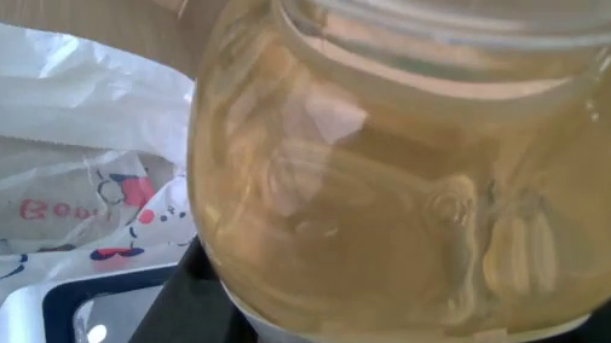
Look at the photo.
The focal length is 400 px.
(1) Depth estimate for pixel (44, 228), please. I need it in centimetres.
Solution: around 30.5 cm
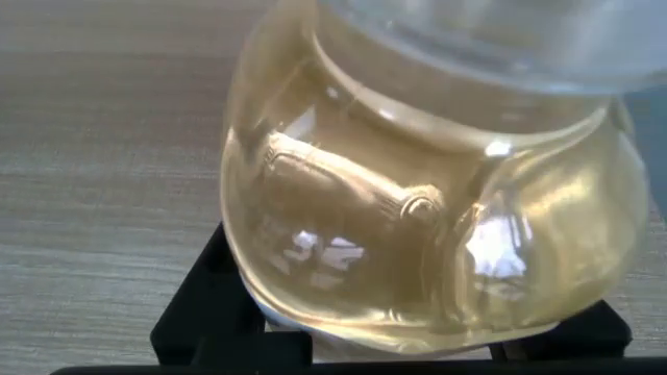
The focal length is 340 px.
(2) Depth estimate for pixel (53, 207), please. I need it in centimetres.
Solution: around 20.3 cm
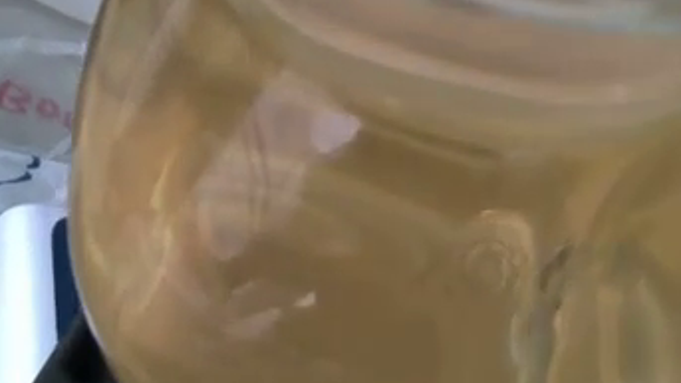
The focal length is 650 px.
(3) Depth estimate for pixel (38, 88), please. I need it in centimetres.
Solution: around 33.0 cm
